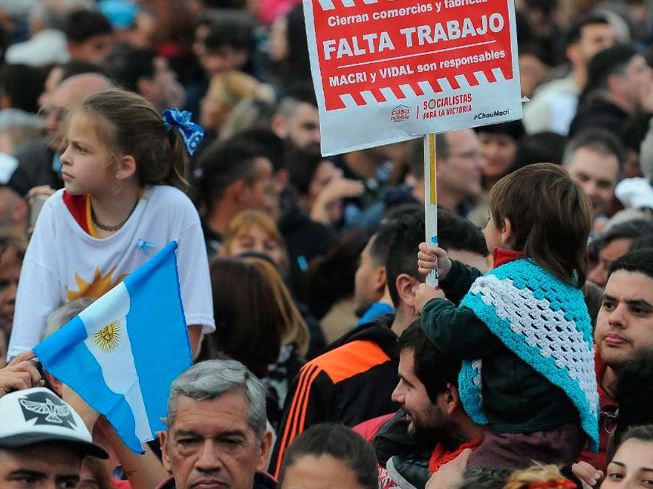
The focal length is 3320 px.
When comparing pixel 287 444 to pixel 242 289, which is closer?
pixel 287 444

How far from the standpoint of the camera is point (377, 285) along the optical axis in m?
16.0

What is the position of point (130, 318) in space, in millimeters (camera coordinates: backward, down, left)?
(-13467, 301, 795)

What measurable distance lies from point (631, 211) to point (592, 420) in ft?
23.6

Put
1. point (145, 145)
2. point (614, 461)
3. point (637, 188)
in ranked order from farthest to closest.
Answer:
point (637, 188)
point (145, 145)
point (614, 461)

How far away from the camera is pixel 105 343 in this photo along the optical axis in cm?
1332

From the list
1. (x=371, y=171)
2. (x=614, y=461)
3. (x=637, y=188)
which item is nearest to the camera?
(x=614, y=461)

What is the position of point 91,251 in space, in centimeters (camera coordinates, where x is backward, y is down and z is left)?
(-1464, 3, 103)

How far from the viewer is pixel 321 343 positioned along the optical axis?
739 inches

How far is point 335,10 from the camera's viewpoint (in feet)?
43.3

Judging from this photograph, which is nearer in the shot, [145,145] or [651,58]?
[145,145]

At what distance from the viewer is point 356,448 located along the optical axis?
11.2m

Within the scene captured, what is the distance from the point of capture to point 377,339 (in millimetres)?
14209

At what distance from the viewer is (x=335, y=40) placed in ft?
43.4

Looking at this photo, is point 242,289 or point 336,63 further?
point 242,289

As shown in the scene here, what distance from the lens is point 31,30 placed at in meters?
35.7

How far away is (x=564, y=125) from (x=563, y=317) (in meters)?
16.1

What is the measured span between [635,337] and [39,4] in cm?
2262

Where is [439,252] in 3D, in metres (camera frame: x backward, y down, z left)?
(-12.77, 0.03, -0.43)

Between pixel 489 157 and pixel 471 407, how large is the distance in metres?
12.4

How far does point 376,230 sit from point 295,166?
6.94m

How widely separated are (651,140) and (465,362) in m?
8.40

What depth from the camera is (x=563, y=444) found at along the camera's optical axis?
1224cm
